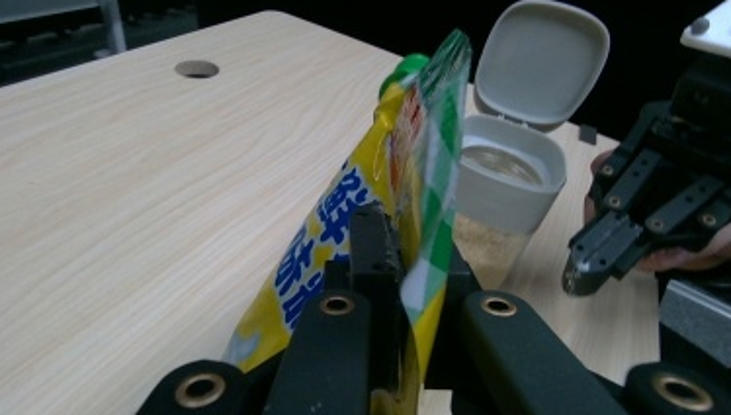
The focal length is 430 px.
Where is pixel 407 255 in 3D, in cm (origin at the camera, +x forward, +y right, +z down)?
(8.7, 0.8, 1.0)

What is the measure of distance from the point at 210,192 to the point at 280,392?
311 mm

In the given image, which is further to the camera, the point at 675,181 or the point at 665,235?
the point at 675,181

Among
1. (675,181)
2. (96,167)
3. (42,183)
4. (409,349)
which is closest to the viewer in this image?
(409,349)

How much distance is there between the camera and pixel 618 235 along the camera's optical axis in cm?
19.8

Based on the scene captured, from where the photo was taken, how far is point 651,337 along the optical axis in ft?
1.038

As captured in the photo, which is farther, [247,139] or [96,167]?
[247,139]

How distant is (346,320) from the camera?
6.9 centimetres

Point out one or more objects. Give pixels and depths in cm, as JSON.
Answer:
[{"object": "container", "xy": [501, 186], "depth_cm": 24.7}]

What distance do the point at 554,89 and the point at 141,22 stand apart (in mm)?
2431

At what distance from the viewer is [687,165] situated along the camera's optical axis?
21.9 cm

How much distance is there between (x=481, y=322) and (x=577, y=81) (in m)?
0.270

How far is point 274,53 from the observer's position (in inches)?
22.00

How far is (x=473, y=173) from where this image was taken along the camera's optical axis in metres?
0.251

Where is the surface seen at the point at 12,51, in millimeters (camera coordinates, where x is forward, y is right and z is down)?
(1726, -1475, -650)

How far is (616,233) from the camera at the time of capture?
198 mm

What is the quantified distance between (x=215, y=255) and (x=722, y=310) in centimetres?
155.5

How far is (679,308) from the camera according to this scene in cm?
125.2
